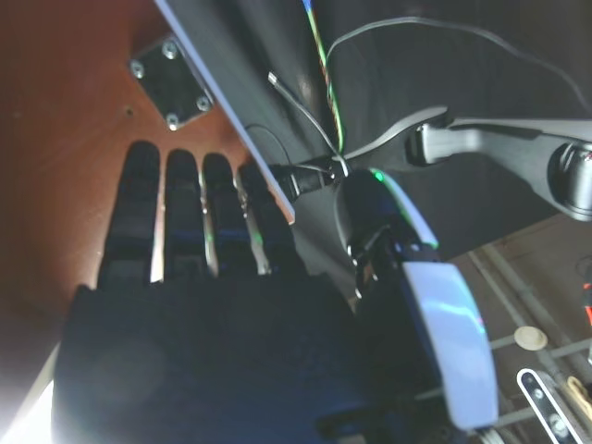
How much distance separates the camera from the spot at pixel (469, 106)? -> 70.9cm
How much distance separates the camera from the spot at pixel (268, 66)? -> 63.1cm
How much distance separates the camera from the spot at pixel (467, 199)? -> 84.3cm
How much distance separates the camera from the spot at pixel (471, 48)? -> 65.2cm
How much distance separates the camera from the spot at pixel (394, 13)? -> 60.6cm
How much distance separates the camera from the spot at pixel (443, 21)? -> 62.2cm
